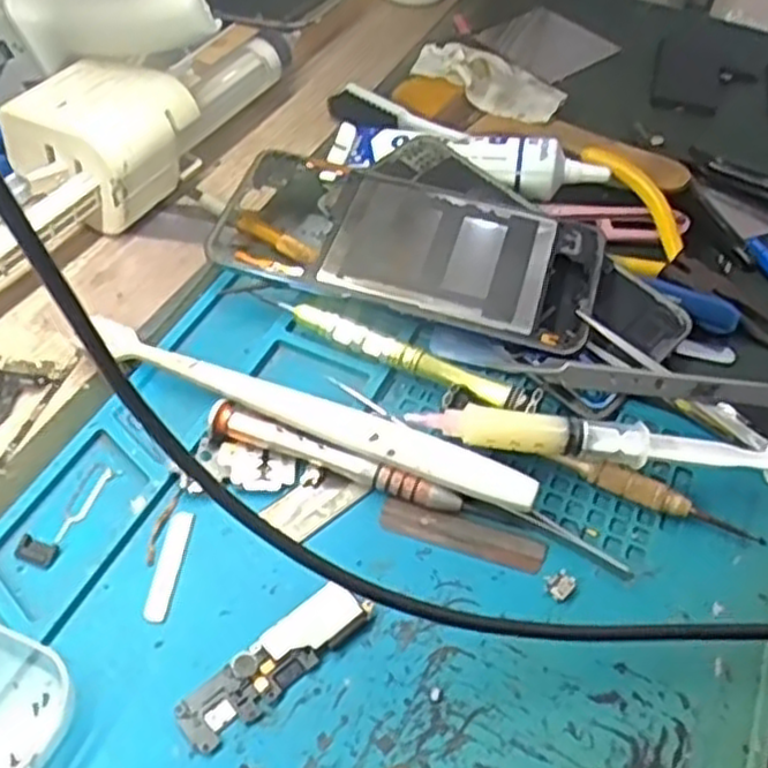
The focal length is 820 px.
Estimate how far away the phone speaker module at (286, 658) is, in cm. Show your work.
Edge pixels: (186, 739), (354, 596)
Physical span across the view ≈ 6.7 cm
Span in pixels = √((354 - 186)² + (739 - 596)²) = 221 px
Depth = focal length · physical span / span in pixels = 820 · 6.7 / 221 = 24.9 cm
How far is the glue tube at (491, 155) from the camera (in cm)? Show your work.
Edge pixels: (334, 138), (611, 178)
Physical span across the view ≈ 13.8 cm
Span in pixels = √((611 - 334)² + (178 - 138)²) = 280 px
Depth = focal length · physical span / span in pixels = 820 · 13.8 / 280 = 40.4 cm
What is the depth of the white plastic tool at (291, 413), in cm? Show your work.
Edge pixels: (99, 334), (537, 498)
Physical span across the view ≈ 17.1 cm
Span in pixels = √((537 - 99)² + (498 - 334)²) = 468 px
Depth = focal length · physical span / span in pixels = 820 · 17.1 / 468 = 30.0 cm
